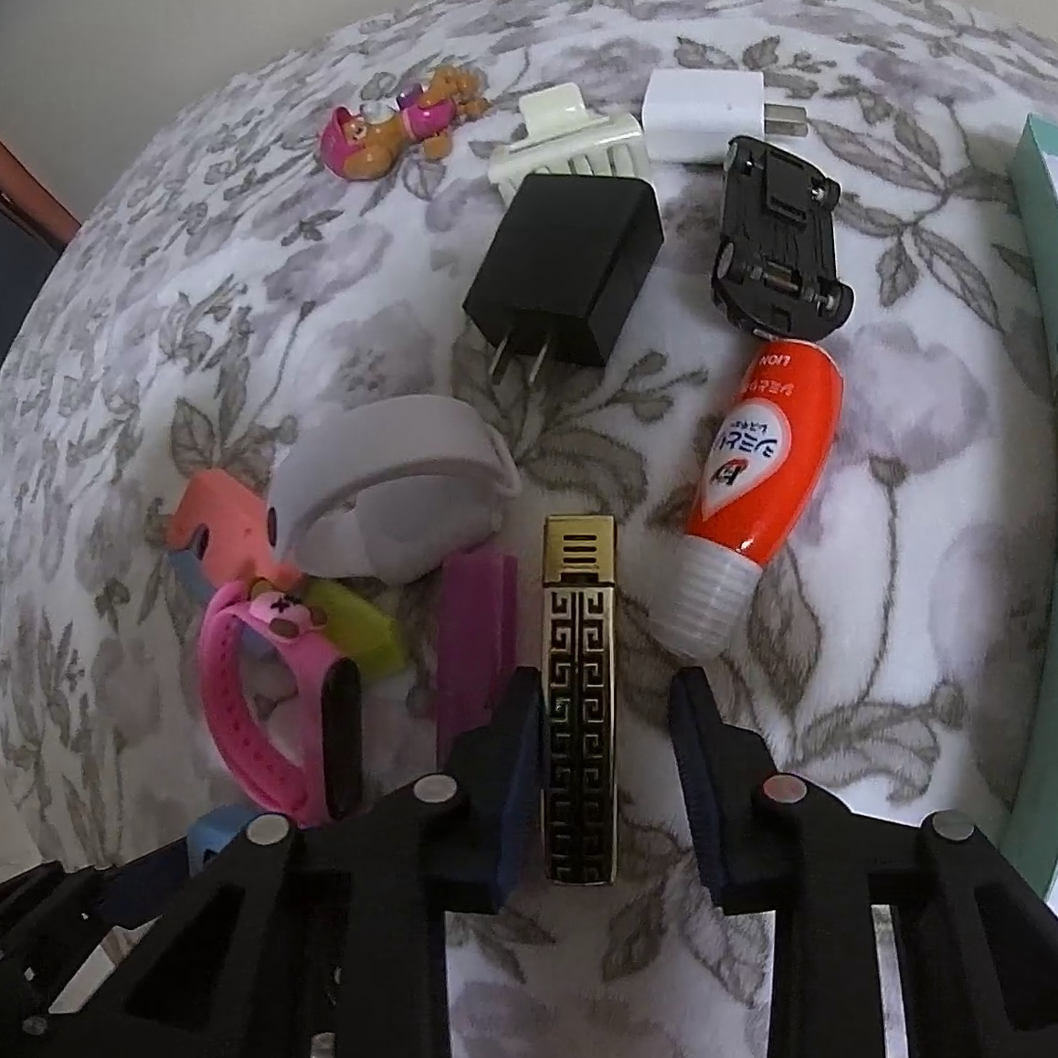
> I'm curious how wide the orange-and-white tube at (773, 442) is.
Just about 0.02 meters.
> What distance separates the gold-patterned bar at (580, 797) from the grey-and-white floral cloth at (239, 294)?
Somewhere around 0.25 meters.
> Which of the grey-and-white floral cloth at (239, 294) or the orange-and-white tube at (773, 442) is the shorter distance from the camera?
The orange-and-white tube is nearer.
